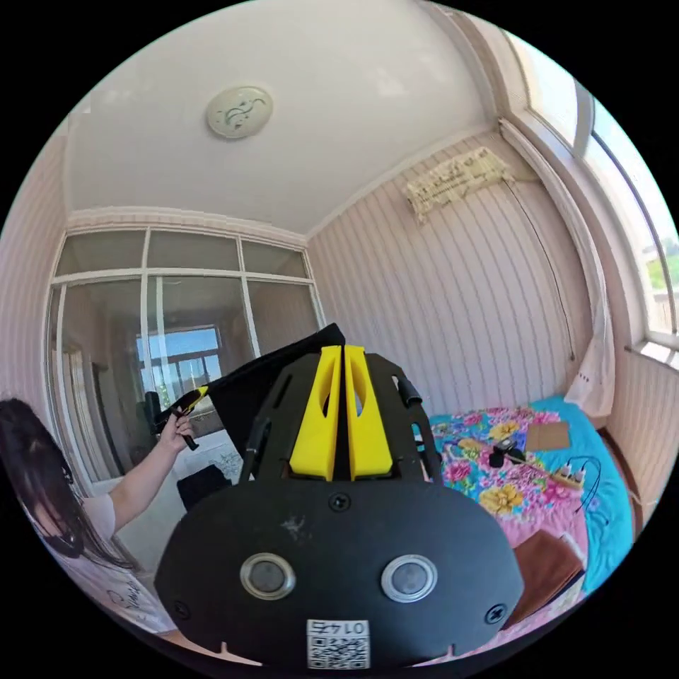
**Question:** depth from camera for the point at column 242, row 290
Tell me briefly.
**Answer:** Estimated at 6.5 ft.

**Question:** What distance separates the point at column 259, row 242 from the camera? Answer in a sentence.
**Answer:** The camera is 7.5 ft from the point at column 259, row 242.

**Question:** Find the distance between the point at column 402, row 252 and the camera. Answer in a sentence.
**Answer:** The point at column 402, row 252 sits about 6.3 ft away.

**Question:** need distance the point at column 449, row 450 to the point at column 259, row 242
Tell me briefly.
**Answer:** Estimated: 9.9 ft.

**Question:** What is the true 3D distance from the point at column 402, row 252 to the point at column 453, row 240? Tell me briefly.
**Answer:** Roughly 1.8 ft.

